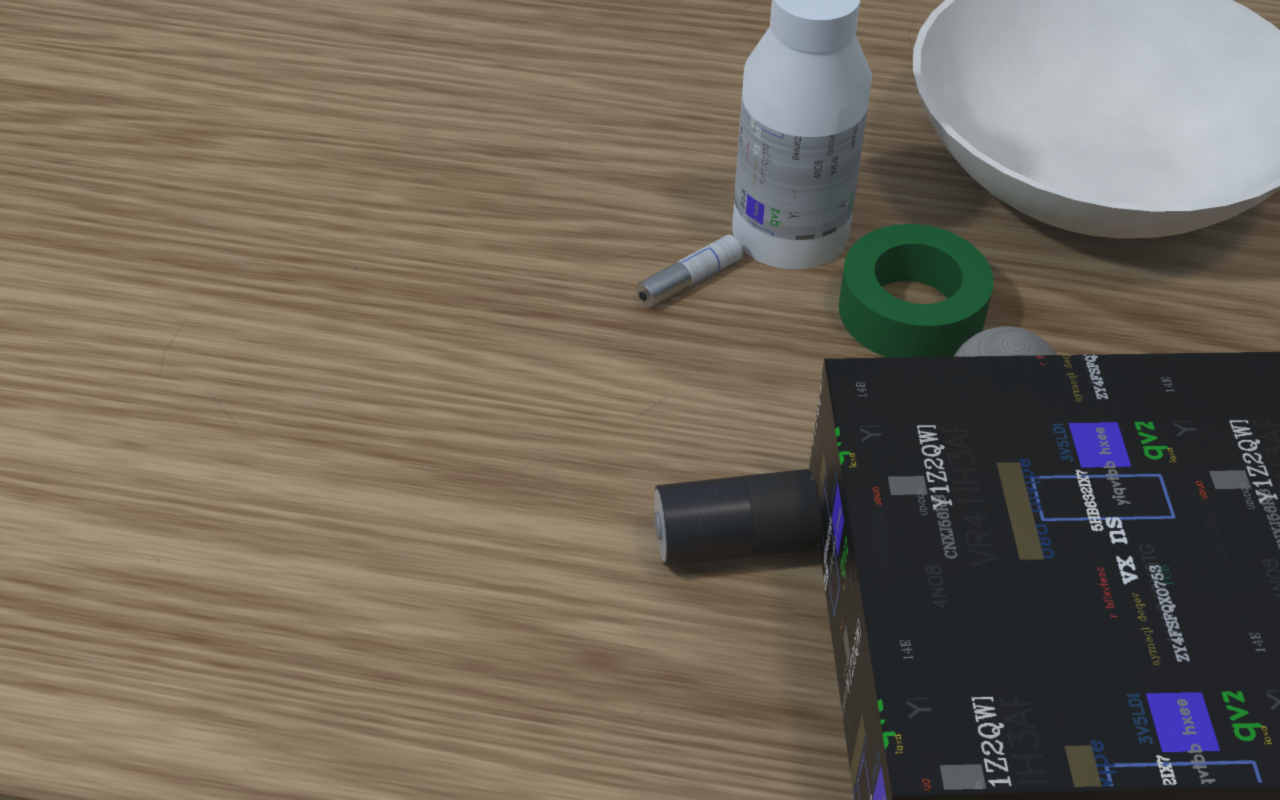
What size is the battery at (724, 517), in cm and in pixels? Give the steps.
Actual span ~ 5.2 cm
Opposite edges: (655, 526), (820, 507)
Apparent span = sqrt((820 - 655)**2 + (526 - 507)**2) = 166 px
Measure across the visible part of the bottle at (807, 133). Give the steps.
Actual span ~ 4.5 cm
Opposite edges: (739, 127), (863, 138)
Apparent span = sqrt((863 - 739)**2 + (138 - 127)**2) = 124 px
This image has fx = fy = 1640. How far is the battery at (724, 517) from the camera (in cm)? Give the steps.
Distance = focal length * actual span / apparent span = 1640 * 5.2 / 166 = 51.4 cm
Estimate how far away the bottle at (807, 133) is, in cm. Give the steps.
Distance = focal length * actual span / apparent span = 1640 * 4.5 / 124 = 59.5 cm
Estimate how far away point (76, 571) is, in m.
0.52
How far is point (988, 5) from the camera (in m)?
0.68
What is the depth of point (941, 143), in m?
0.68
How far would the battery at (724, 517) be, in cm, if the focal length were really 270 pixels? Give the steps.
Distance = focal length * actual span / apparent span = 270 * 5.2 / 166 = 8.5 cm
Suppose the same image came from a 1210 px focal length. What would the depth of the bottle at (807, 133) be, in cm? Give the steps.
Distance = focal length * actual span / apparent span = 1210 * 4.5 / 124 = 43.9 cm
